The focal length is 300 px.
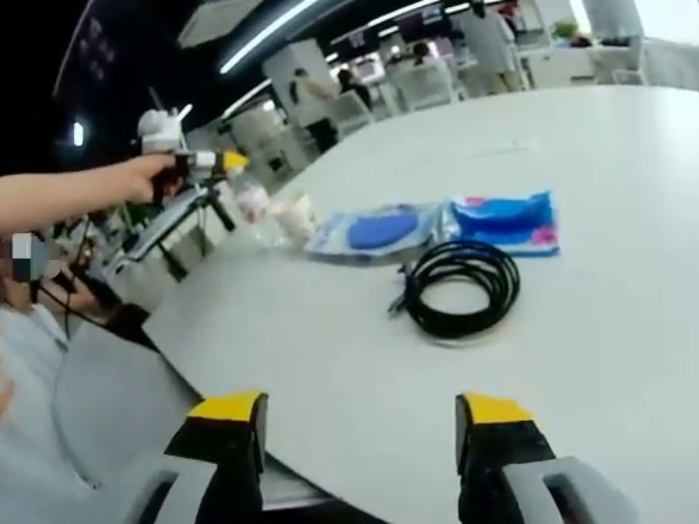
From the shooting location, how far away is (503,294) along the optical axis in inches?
9.10

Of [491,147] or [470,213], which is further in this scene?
[491,147]

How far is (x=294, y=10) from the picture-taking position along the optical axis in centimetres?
294.9

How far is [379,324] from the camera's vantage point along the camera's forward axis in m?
0.289

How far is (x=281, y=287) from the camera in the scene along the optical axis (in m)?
0.432

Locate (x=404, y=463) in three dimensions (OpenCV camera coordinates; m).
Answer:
(0.038, 0.141, 0.169)

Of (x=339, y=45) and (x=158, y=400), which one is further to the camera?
(x=339, y=45)

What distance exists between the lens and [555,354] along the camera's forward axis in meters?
0.176

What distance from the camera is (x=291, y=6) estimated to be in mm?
2834

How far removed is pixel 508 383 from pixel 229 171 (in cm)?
49.9

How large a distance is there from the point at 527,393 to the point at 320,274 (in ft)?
0.999

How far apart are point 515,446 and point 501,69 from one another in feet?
9.775

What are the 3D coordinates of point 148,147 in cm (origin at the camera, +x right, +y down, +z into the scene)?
(-30.7, -17.3, 35.0)

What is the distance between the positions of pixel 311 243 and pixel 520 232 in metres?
0.311

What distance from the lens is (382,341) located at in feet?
0.888

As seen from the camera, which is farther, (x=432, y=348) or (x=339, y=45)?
(x=339, y=45)

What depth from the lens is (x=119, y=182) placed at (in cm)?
30.7
